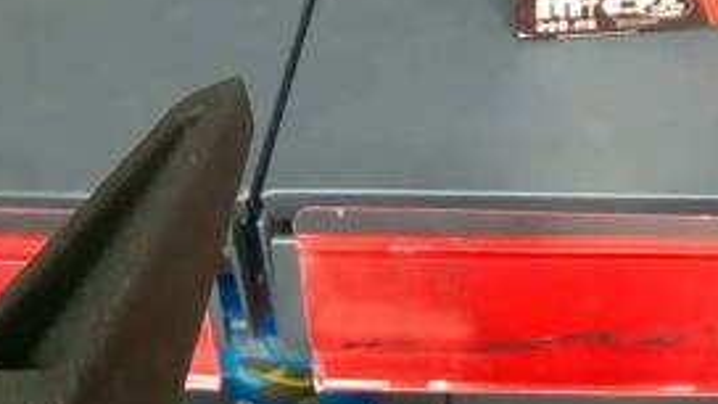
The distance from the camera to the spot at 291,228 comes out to 21 cm.
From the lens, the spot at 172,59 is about 25 cm away.
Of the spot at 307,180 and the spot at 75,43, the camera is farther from the spot at 75,43.
